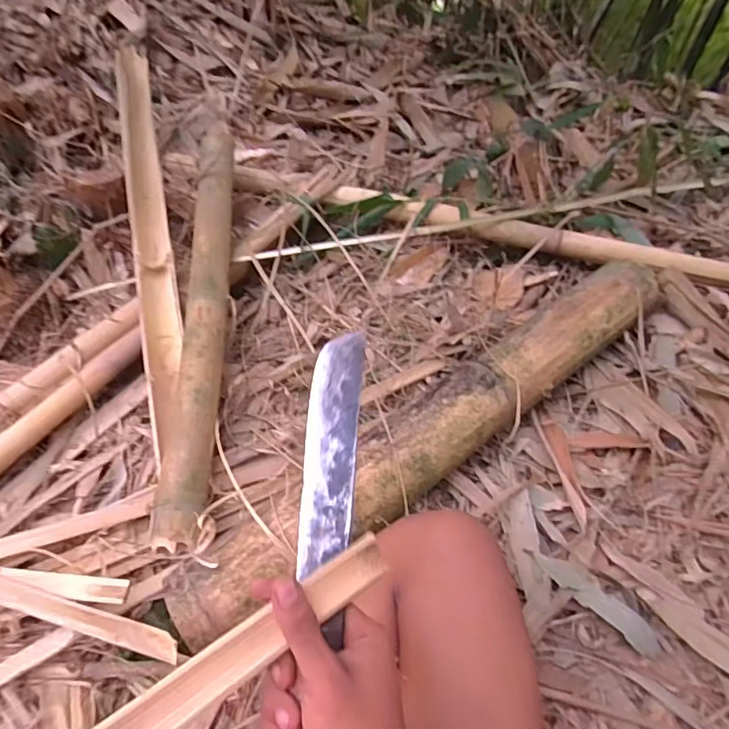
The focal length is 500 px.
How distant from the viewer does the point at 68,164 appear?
104.4cm

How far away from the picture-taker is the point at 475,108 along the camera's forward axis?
4.528ft

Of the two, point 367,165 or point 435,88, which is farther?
point 435,88

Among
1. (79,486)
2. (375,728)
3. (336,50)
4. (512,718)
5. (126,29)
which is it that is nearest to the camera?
(375,728)

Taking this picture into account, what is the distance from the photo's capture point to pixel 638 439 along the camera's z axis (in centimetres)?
72.5

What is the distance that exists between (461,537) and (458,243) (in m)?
0.666

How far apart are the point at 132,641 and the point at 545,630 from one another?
17.90 inches

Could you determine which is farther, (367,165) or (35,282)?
(367,165)

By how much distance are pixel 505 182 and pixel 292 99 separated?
0.558 m

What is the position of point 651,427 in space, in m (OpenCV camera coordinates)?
(0.411, 0.091, 0.717)

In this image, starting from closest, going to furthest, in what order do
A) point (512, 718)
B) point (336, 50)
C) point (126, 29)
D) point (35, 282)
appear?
point (512, 718)
point (35, 282)
point (126, 29)
point (336, 50)

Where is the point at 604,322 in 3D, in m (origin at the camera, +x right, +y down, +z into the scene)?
(0.377, -0.067, 0.788)

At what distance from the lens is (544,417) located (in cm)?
77.8

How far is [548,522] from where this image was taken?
67.1cm

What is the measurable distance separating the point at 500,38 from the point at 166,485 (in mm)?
1351

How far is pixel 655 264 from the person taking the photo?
2.868 feet

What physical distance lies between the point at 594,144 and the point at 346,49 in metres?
0.741

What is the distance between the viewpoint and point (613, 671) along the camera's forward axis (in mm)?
566

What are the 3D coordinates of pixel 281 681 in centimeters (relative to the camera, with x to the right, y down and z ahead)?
(-5.0, 19.2, 30.2)

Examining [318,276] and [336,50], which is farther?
[336,50]

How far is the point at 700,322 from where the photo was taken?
80.5cm

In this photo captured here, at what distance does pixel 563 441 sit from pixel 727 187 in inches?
34.09

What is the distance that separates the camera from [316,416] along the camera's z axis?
1.267ft
